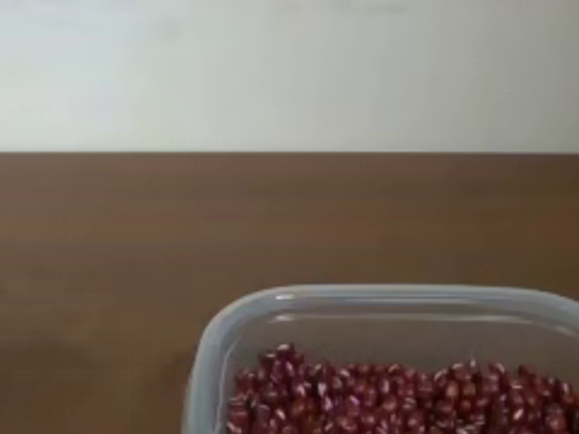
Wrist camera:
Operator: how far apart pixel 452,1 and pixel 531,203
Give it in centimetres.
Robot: 16.0
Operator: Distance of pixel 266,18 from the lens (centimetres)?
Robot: 58.6
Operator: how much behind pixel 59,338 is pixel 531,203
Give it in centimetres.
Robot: 14.7
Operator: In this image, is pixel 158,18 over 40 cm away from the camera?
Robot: Yes
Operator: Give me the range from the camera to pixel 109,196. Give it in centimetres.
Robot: 55.9
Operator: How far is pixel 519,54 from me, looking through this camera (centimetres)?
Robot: 60.2
